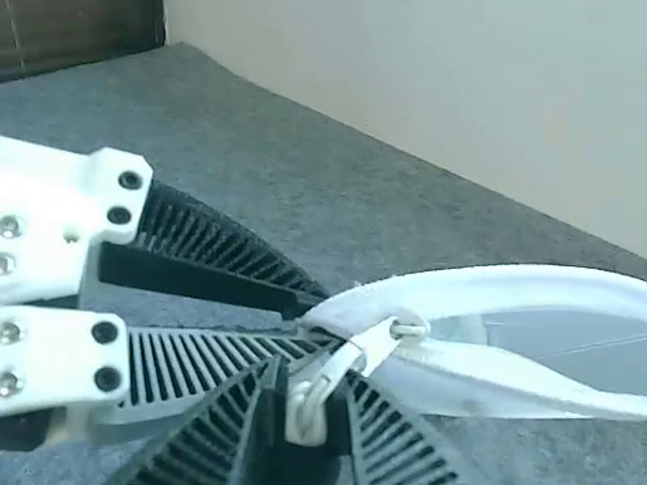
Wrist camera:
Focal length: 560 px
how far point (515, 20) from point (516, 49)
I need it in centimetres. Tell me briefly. Measured point to point, point (515, 20) and point (516, 49) are 2.4 centimetres apart.
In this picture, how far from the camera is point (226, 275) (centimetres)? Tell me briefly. From the lens, point (226, 275) is about 17.7 centimetres away.
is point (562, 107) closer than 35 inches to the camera Yep.
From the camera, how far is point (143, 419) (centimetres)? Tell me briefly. Measured from the camera, point (143, 419) is 13.9 centimetres away.
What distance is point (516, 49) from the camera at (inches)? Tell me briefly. The estimated depth of point (516, 49) from the camera is 19.8 inches.
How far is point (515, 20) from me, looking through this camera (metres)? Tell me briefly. From where the picture was taken, point (515, 20) is about 0.495 metres away.
